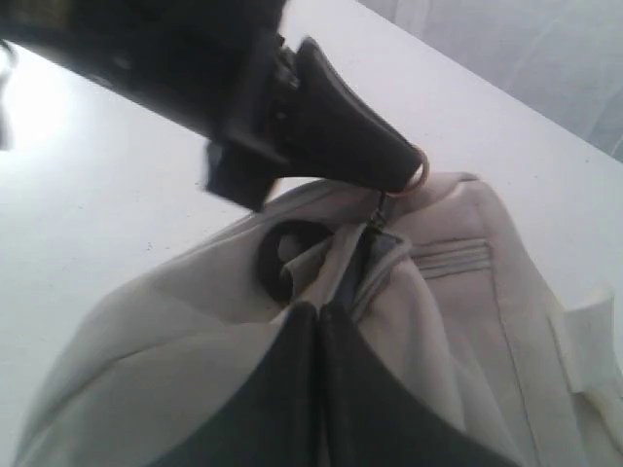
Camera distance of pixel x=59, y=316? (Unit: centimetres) 37.1
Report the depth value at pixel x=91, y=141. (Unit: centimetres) 49.7
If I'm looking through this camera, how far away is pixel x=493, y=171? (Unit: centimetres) 49.7
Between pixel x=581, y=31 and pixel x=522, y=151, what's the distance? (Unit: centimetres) 17.8
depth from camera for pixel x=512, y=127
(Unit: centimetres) 54.5
